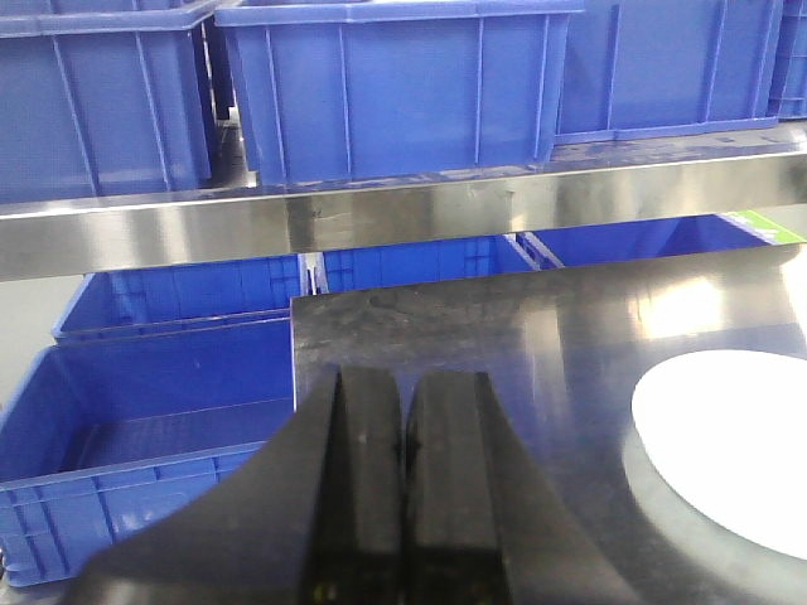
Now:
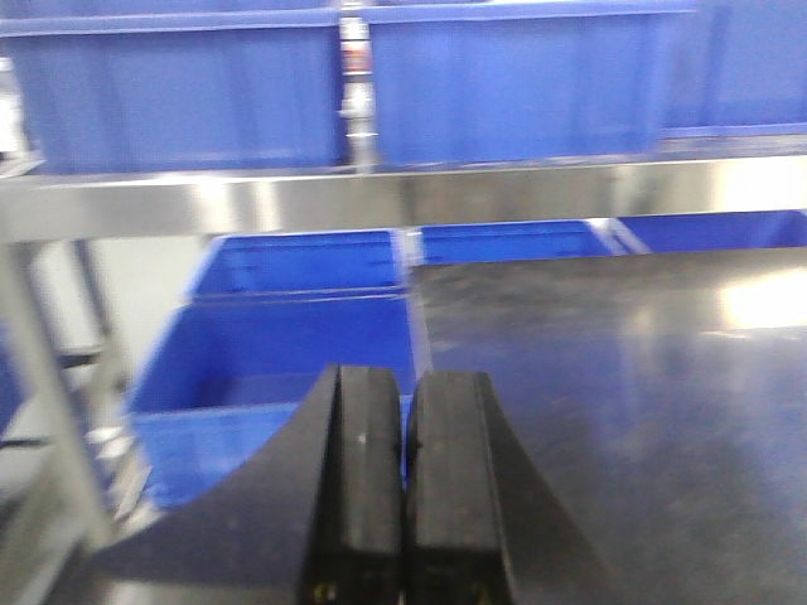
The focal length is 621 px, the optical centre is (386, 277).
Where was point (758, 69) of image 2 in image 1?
[648, 71]
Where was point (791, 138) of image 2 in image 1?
[683, 140]
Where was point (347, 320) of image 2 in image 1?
[245, 348]
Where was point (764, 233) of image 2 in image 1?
[660, 233]
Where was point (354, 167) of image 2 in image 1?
[227, 189]
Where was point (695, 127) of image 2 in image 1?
[589, 132]
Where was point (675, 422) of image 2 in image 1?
[593, 474]
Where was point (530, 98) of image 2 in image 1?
[419, 107]
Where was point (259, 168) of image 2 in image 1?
[116, 194]
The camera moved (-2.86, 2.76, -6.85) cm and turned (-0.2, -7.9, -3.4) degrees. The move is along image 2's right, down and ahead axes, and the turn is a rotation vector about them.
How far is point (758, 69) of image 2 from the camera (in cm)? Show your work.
In image 1: (648, 71)
Lens distortion: small
Corrected for the turn = (648, 71) rotated by (0.2, 7.9, 3.4) degrees = (769, 73)
Shift in x = 769 - 758 = 11 px
Pixels from centre = 769 - 386 = 383 px
Depth = (focal length * move right - pixels from centre * move ahead) / shift = (621 * (-2.86) - 383 * (-6.85)) / 11 = (-1776.06 - (-2623.55)) / 11 = 847.49 / 11 = 77.0 cm
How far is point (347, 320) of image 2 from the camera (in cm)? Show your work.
In image 1: (245, 348)
Lens distortion: small
Corrected for the turn = (245, 348) rotated by (0.2, 7.9, 3.4) degrees = (329, 338)
Shift in x = 329 - 347 = -18 px
Pixels from centre = 329 - 386 = -57 px
Depth = (focal length * move right - pixels from centre * move ahead) / shift = (621 * (-2.86) - (-57) * (-6.85)) / (-18) = (-1776.06 - 390.45) / (-18) = -2166.51 / (-18) = 120.4 cm
